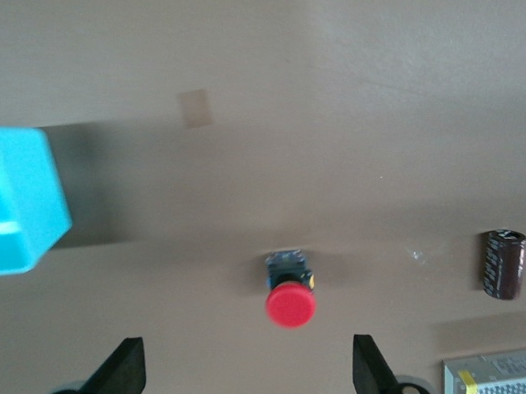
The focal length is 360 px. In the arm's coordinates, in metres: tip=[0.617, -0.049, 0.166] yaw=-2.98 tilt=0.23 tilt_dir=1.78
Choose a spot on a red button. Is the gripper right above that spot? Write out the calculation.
Red button: pixel (291, 303)
Where the gripper would land: (259, 219)
Error right in the picture: about 0.025 m
Error up in the picture: about -0.043 m
Picture right, in the arm's axes = (cos(yaw), sin(yaw)) = (cos(-2.98), sin(-2.98)) = (-0.987, -0.161)
Picture up, in the arm's axes = (-sin(yaw), cos(yaw)) = (0.161, -0.987)
Move = error right * picture right + error up * picture up = 0.025 * (-0.987, -0.161) + (-0.043) * (0.161, -0.987) = (-0.032, 0.038) m
Goal = tip + move = (0.617, -0.049) + (-0.032, 0.038) = (0.585, -0.011) m
Distance to move = sqrt((-0.032)^2 + 0.038^2) = 0.050 m
Lined up (within 0.02 m)? 0.050 >= 0.02, so no
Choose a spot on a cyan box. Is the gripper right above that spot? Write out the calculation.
Cyan box: pixel (10, 202)
Where the gripper would land: (259, 219)
Error right in the picture: about -0.173 m
Error up in the picture: about 0.041 m
Picture right, in the arm's axes = (cos(yaw), sin(yaw)) = (cos(-2.98), sin(-2.98)) = (-0.987, -0.161)
Picture up, in the arm's axes = (-sin(yaw), cos(yaw)) = (0.161, -0.987)
Move = error right * picture right + error up * picture up = -0.173 * (-0.987, -0.161) + 0.041 * (0.161, -0.987) = (0.177, -0.013) m
Goal = tip + move = (0.617, -0.049) + (0.177, -0.013) = (0.794, -0.062) m
Distance to move = sqrt(0.177^2 + (-0.013)^2) = 0.177 m
Lined up (within 0.02 m)? 0.177 >= 0.02, so no
